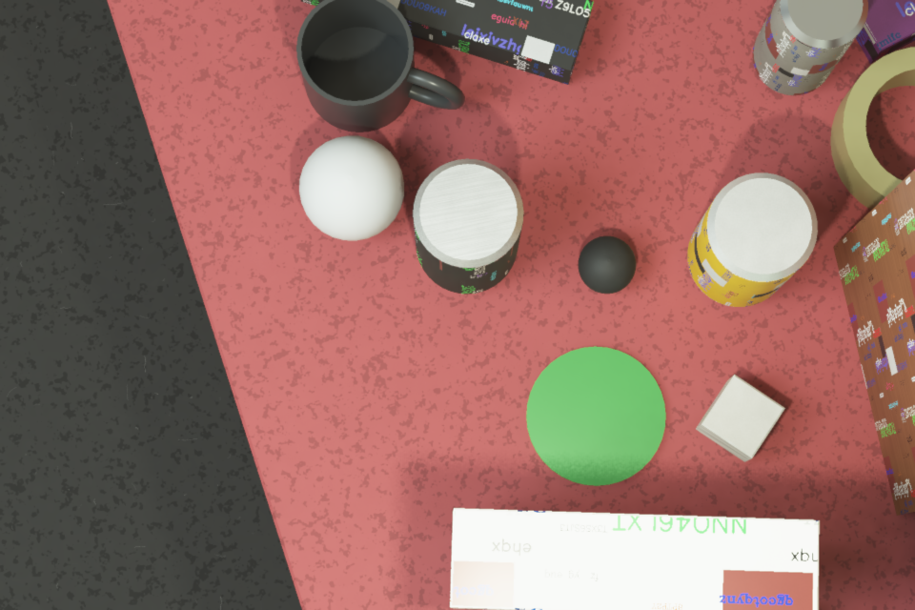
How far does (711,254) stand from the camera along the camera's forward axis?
1372 millimetres

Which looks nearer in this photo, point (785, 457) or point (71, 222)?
point (785, 457)

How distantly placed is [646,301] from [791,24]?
0.21 m

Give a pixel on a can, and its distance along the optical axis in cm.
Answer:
[467, 225], 136.1 cm

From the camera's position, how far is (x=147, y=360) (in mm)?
2162

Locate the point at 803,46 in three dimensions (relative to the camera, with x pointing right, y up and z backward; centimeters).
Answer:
(20.8, 15.5, -137.3)

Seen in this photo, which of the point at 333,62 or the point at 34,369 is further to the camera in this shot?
the point at 34,369

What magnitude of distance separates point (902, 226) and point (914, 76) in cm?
22.3

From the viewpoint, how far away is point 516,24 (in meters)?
1.46

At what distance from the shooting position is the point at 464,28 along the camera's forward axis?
4.791 ft

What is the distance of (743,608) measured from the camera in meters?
1.17

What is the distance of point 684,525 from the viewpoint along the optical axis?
1.17 m

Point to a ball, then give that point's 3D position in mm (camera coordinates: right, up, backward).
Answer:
(352, 188), at (-65, 72, -1420)

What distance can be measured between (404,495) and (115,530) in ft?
2.44

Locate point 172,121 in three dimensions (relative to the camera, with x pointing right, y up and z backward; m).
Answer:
(-0.186, 0.120, -1.493)

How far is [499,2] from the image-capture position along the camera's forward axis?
1.46 metres

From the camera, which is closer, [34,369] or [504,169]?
[504,169]

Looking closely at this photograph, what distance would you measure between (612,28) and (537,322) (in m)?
0.20

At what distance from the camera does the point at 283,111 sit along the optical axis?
4.902ft
